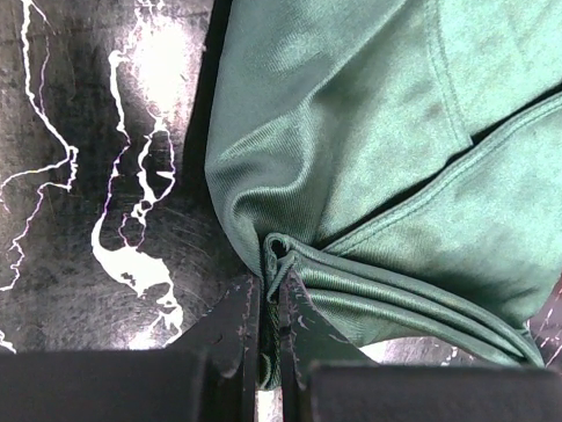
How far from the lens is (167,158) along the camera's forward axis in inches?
5.50

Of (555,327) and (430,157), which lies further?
(555,327)

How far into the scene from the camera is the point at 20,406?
3.1 cm

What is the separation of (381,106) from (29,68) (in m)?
0.113

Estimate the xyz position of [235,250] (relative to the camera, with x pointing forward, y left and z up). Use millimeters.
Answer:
(150, 15, -13)

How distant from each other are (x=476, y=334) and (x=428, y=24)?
0.147 metres

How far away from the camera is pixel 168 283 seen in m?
0.160

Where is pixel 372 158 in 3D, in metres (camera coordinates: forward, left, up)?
(0.173, -0.035, 0.020)

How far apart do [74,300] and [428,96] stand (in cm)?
14.6

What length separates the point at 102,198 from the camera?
13.6 centimetres

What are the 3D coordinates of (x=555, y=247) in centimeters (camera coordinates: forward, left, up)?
(24.2, -14.8, -2.0)

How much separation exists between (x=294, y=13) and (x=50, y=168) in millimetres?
83

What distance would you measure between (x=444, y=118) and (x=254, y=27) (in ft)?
0.296

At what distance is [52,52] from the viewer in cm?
11.5

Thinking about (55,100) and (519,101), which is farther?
(519,101)

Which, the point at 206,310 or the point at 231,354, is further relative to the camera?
the point at 206,310

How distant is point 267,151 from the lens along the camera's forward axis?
14.4 centimetres

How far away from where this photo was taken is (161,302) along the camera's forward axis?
0.529ft

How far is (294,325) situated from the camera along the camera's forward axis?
9.9cm

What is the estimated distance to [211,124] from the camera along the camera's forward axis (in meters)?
0.139

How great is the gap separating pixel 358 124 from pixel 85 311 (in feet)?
0.376

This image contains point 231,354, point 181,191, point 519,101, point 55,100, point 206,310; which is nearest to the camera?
point 231,354

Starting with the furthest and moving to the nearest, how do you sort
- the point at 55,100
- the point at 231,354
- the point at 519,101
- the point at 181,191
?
the point at 519,101
the point at 181,191
the point at 55,100
the point at 231,354
